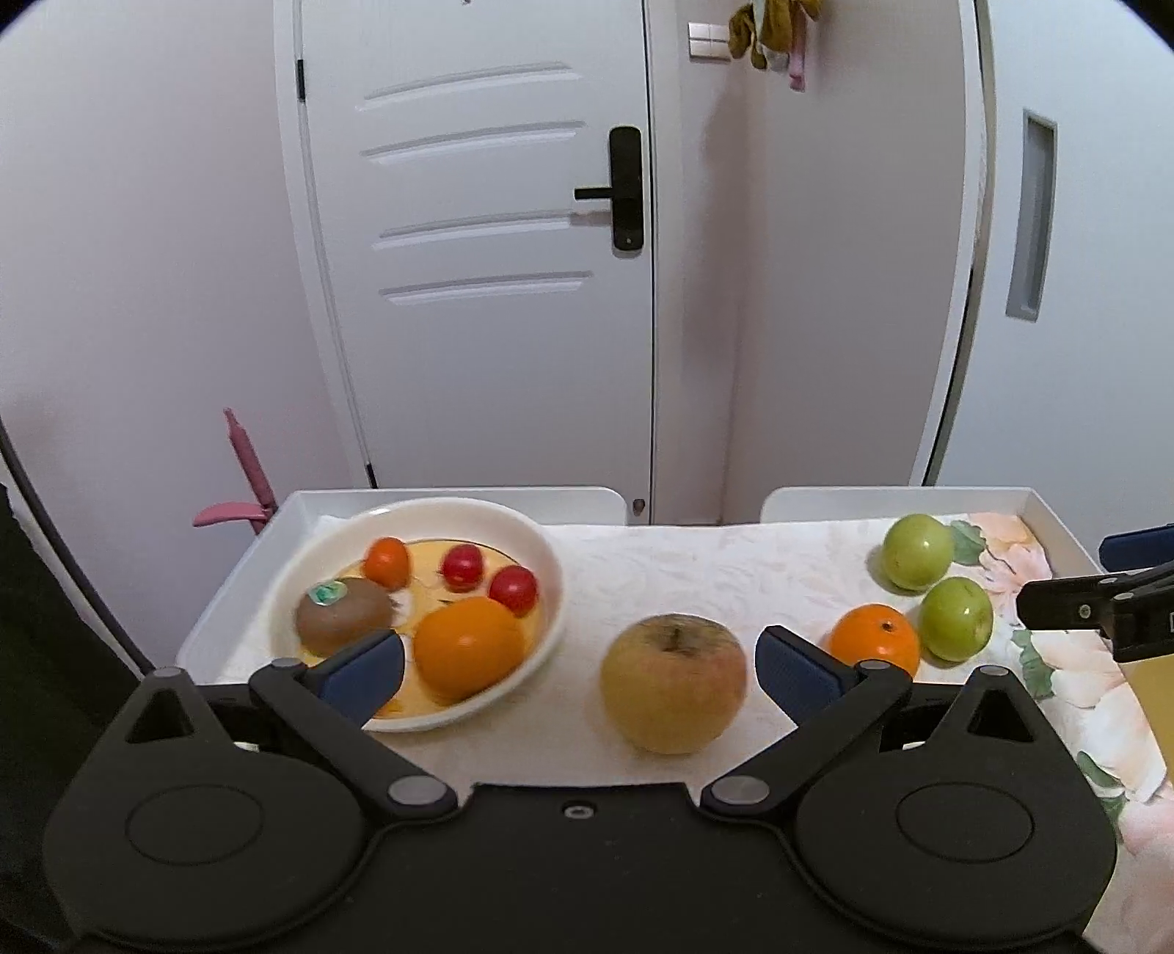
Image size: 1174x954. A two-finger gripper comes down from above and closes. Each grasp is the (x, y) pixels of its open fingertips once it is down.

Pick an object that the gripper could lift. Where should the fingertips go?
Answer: [[585, 676], [760, 696]]

